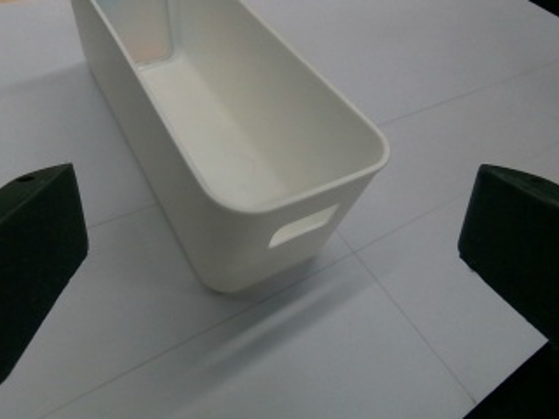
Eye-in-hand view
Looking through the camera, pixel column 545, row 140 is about 392 mm away.
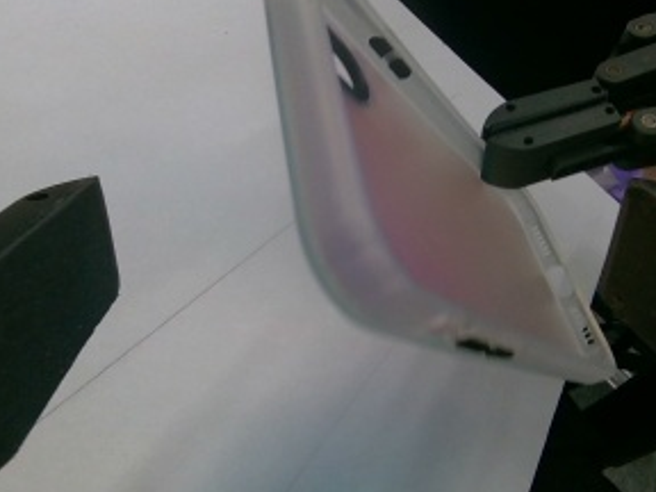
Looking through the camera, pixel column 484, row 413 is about 292 mm away.
